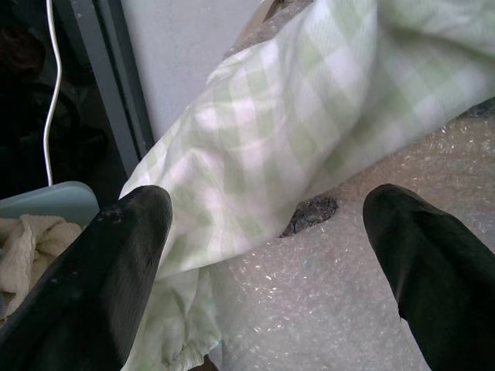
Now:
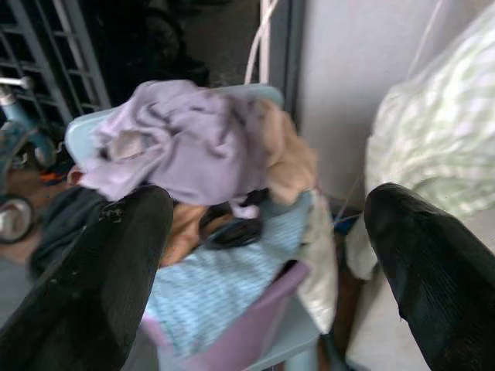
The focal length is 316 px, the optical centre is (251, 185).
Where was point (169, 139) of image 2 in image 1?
out of view
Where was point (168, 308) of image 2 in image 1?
out of view
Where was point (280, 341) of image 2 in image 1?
out of view
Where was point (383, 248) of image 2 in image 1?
on the gripper
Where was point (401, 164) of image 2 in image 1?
hidden
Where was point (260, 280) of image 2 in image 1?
out of view
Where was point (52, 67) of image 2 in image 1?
out of view
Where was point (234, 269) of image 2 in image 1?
out of view
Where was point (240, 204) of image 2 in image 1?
out of view
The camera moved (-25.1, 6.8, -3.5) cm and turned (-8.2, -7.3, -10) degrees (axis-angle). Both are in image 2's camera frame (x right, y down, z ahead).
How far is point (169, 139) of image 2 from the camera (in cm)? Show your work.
In image 1: out of view, so can't triangulate
Depth ≈ 37.7 cm
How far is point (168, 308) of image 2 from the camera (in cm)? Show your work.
In image 1: out of view, so can't triangulate
Depth ≈ 29.3 cm
